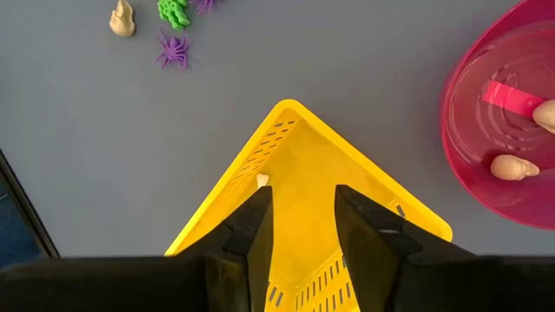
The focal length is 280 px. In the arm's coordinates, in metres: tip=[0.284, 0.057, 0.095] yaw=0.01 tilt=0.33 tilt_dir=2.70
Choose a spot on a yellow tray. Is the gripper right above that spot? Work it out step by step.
Yellow tray: pixel (303, 181)
Spot straight below the gripper: (331, 152)
Error right in the image: about -0.019 m
Error up in the image: about -0.024 m
Image right, in the arm's axes = (cos(yaw), sin(yaw)) = (cos(0.01), sin(0.01)) = (1.000, 0.010)
Image up, in the arm's axes = (-sin(yaw), cos(yaw)) = (-0.010, 1.000)
Move = error right * image right + error up * image up = -0.019 * (1.000, 0.010) + (-0.024) * (-0.010, 1.000) = (-0.019, -0.024) m
Target = tip + move = (0.284, 0.057) + (-0.019, -0.024) = (0.265, 0.033) m
Length of the move = sqrt((-0.019)^2 + (-0.024)^2) = 0.031 m
Lined up (within 0.02 m)? 0.031 >= 0.02, so no
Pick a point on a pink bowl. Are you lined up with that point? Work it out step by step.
Pink bowl: pixel (499, 148)
Spot straight below the gripper: (331, 152)
Error right in the image: about 0.101 m
Error up in the image: about 0.008 m
Image right, in the arm's axes = (cos(yaw), sin(yaw)) = (cos(0.01), sin(0.01)) = (1.000, 0.010)
Image up, in the arm's axes = (-sin(yaw), cos(yaw)) = (-0.010, 1.000)
Move = error right * image right + error up * image up = 0.101 * (1.000, 0.010) + 0.008 * (-0.010, 1.000) = (0.101, 0.009) m
Target = tip + move = (0.284, 0.057) + (0.101, 0.009) = (0.385, 0.066) m
Length of the move = sqrt(0.101^2 + 0.009^2) = 0.101 m
Lined up (within 0.02 m)? 0.101 >= 0.02, so no
